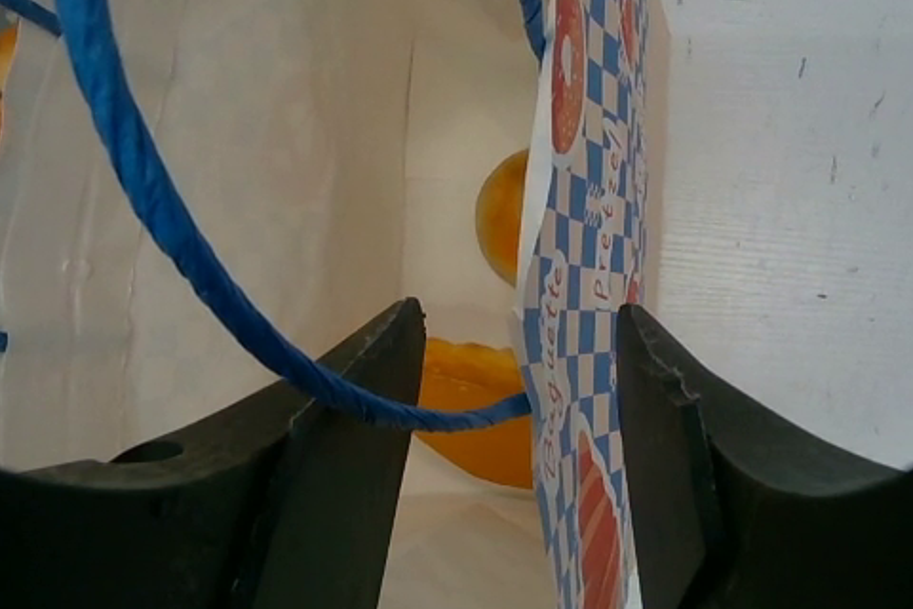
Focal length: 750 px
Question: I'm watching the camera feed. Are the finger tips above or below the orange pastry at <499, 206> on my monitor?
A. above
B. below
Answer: B. below

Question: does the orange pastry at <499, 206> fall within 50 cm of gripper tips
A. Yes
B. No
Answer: A. Yes

